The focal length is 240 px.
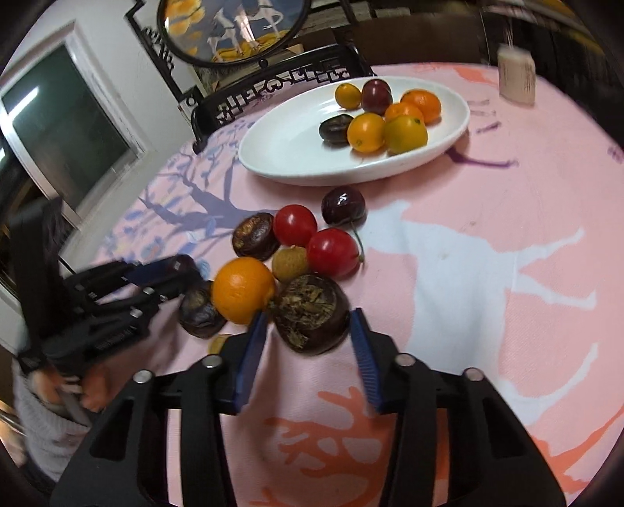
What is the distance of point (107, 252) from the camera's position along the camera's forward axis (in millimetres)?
333

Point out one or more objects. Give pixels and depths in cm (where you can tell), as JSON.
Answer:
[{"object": "dark brown water chestnut", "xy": [307, 316]}, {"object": "orange", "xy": [244, 291], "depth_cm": 12.5}]

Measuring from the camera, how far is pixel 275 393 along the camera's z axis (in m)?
0.114

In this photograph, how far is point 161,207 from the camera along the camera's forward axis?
1.097 ft

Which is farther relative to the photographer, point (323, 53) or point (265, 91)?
point (265, 91)

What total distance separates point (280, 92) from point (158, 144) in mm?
1002

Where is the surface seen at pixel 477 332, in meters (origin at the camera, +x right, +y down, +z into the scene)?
(0.085, 0.039, 0.094)

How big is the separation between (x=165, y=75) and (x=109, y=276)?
460 mm

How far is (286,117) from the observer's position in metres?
0.297

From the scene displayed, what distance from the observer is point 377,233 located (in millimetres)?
155

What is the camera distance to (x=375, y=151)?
0.198m

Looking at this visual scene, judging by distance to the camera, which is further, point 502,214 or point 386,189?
point 386,189

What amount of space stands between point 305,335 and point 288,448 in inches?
2.45

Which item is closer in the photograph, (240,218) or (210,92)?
(240,218)

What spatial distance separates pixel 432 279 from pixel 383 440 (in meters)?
0.090

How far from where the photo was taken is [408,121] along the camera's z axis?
0.155 metres

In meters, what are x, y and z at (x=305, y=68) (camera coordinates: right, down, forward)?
(-0.006, -0.370, 0.370)

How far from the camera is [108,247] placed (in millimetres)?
344
